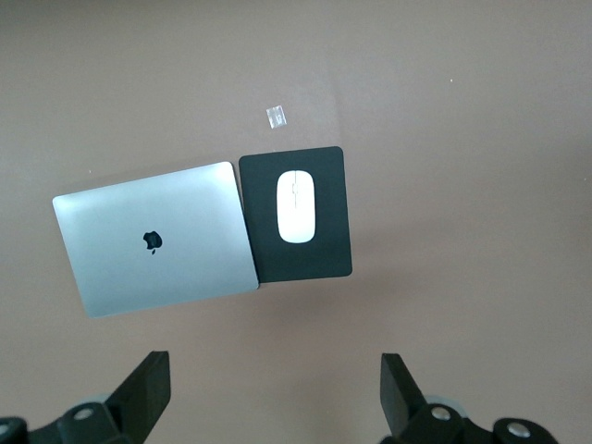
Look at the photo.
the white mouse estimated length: 113 mm.
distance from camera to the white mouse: 564 mm.
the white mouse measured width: 58 mm.
